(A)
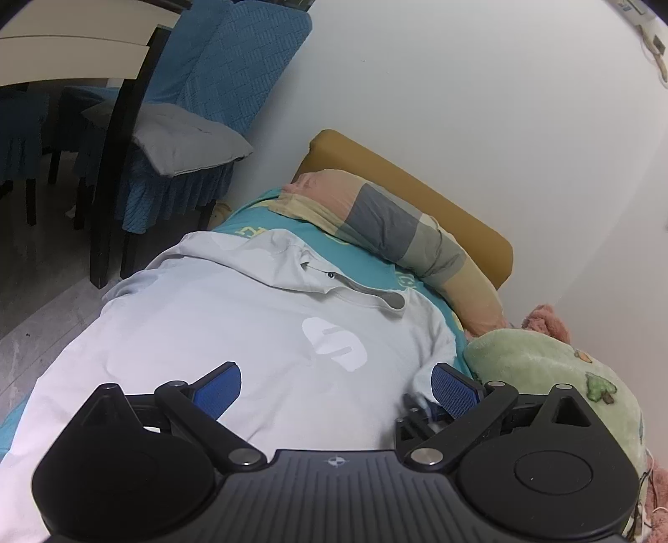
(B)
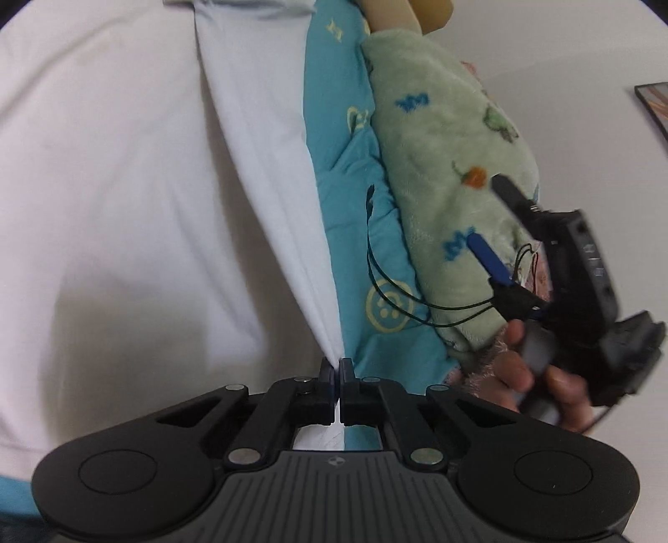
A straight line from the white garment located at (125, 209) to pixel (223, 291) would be 0.09 metres long.
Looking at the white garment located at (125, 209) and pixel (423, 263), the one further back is pixel (423, 263).
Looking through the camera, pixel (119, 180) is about 0.15 metres away.
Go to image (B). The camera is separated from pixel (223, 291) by 0.21 metres.
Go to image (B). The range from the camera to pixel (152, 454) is 0.05 metres.
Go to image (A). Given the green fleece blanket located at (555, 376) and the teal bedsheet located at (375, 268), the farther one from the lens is the teal bedsheet.
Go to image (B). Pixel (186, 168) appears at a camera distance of 0.19 metres.
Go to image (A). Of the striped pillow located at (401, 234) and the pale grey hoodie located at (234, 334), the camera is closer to the pale grey hoodie.
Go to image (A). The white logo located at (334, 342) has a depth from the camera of 0.41 metres.
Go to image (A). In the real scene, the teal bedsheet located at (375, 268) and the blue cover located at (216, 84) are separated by 0.83 metres, point to point.
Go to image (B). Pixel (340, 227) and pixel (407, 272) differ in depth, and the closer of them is pixel (340, 227).
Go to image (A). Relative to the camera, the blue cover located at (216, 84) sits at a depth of 0.82 metres.
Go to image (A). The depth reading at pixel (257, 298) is 0.41 metres.
